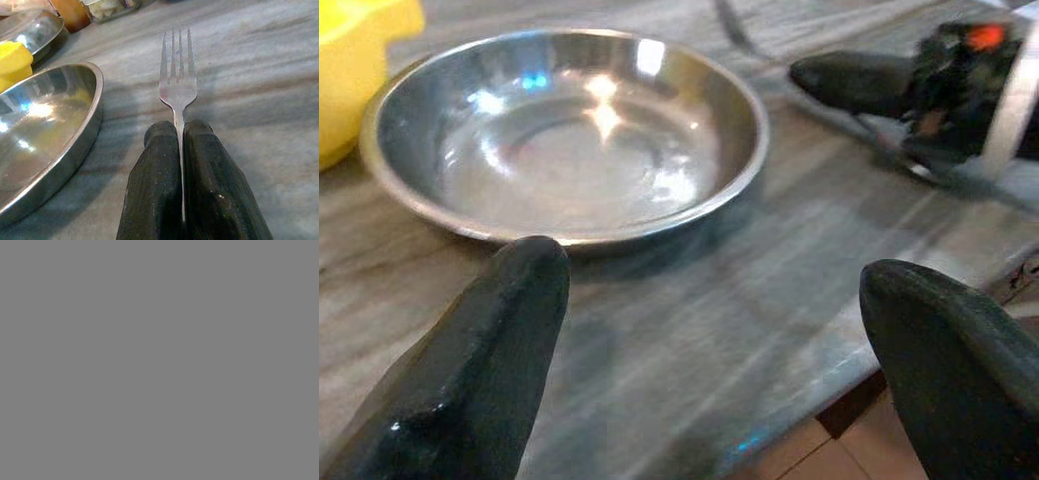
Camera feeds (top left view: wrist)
> Give me the range from the camera to the surface at column 40, row 73.
Somewhere near 0.181 m.
> Distance of the surface at column 270, row 73 relative to the steel fork at pixel column 177, row 79?
My estimate is 0.060 m.
> Compared with the steel fork at pixel column 177, row 79, is the surface at column 303, row 179 closer to the camera?
Yep
> Please report the distance between the lens and the surface at column 262, row 116.
It's about 0.105 m away.
> Let me know the depth of the surface at column 54, row 119.
Roughly 0.165 m from the viewpoint.
> How far from the surface at column 152, row 164 is the surface at column 40, row 73?
Roughly 0.166 m in a straight line.
> Could you estimate how far the surface at column 157, row 181 is from the camera?
Close to 0.058 m.
